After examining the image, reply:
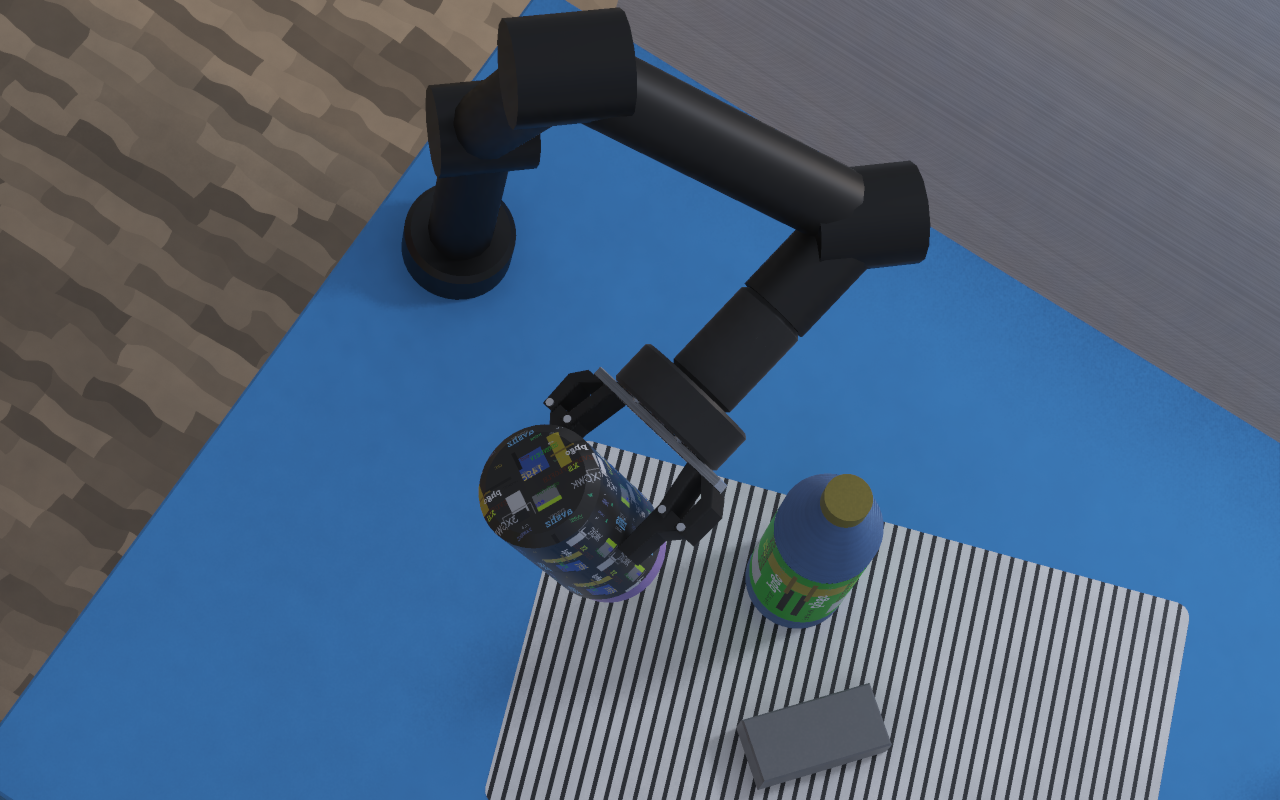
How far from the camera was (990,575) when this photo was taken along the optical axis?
1964 mm

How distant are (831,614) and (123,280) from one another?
122.6 cm

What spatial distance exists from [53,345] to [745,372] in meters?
1.450

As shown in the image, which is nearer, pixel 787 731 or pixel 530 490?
pixel 530 490

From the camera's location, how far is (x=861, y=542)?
1.813 meters

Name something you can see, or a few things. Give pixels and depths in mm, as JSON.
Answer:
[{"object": "jar", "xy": [567, 512], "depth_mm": 1554}]

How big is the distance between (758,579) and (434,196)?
321mm

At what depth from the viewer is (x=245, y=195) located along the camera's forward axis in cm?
299.9

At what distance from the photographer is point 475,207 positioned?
6.146 feet

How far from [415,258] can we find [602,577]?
39.9 centimetres

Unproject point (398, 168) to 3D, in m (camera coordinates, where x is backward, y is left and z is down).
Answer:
(-3.033, 0.246, -0.236)

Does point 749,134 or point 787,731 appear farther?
point 787,731

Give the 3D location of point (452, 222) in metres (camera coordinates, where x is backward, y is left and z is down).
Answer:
(-1.901, 0.120, -0.113)

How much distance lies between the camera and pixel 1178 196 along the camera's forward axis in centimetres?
225.6

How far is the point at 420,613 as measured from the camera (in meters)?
1.900

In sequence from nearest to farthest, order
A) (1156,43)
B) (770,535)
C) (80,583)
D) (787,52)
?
(770,535) < (1156,43) < (787,52) < (80,583)

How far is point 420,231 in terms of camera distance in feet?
6.412

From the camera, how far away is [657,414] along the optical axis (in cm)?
159.1
